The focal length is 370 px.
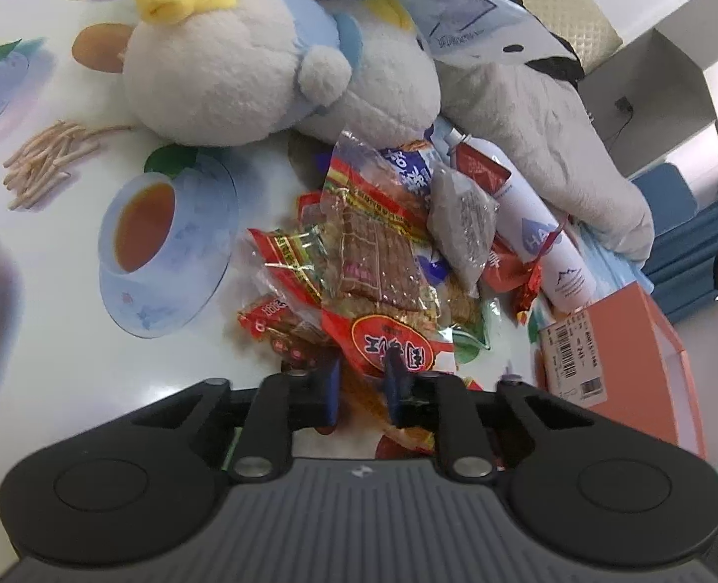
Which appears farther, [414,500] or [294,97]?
[294,97]

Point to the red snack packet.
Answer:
(390, 351)

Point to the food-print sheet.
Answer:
(42, 306)

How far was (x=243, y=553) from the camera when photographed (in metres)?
0.04

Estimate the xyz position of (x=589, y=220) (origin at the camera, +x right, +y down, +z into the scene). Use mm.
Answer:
(386, -113, 528)

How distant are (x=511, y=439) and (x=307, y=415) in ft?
0.18

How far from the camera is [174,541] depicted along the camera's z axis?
4.0 centimetres

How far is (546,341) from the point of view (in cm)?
33.4

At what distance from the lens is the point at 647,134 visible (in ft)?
4.73

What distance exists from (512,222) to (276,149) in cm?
23.2

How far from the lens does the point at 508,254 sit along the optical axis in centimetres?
30.1

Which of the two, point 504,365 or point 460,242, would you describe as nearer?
point 460,242

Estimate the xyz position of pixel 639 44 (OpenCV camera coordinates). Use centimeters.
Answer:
(150.7, -128.8, 121.0)

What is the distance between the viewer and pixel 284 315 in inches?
6.77

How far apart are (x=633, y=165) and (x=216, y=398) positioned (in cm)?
220.7

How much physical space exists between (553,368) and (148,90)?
378 millimetres

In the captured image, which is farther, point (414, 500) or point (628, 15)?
point (628, 15)

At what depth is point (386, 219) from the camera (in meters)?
0.23

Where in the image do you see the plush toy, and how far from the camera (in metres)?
(245, 57), 0.128 metres

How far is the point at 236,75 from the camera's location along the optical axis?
0.13 metres
